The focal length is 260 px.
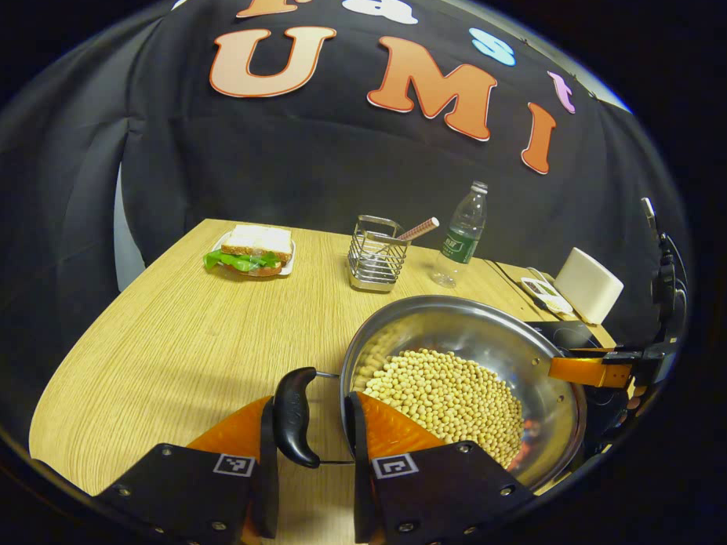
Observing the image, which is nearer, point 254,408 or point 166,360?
point 254,408

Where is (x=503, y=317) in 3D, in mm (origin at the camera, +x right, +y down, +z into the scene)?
(174, 59, 270)

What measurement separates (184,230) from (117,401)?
0.645 m

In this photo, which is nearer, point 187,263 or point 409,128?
point 187,263

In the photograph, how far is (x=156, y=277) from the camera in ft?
0.885

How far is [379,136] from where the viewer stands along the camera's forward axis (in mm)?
551

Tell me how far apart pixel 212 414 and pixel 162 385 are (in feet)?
0.189

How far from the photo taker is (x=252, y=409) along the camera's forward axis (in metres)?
0.101

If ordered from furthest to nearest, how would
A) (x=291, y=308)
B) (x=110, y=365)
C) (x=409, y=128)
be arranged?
(x=409, y=128) > (x=291, y=308) > (x=110, y=365)

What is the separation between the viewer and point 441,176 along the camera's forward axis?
0.633m

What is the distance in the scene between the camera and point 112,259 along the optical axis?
1.281 feet

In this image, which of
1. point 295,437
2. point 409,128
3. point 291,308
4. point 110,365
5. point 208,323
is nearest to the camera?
point 295,437

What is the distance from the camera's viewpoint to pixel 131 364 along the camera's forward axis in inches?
5.80

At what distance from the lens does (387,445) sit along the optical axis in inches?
3.14

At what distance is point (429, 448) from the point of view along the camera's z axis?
2.80 inches

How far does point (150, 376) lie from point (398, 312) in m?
0.247

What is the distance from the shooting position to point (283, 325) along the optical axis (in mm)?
276

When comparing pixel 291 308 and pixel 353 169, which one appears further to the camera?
pixel 353 169

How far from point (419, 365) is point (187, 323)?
260 millimetres

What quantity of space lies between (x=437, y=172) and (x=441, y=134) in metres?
0.126

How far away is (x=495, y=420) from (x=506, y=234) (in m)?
0.720

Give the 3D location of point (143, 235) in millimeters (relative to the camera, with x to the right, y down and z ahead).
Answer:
(-590, -123, 482)

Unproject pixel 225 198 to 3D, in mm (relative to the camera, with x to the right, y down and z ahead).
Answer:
(-357, -232, 568)
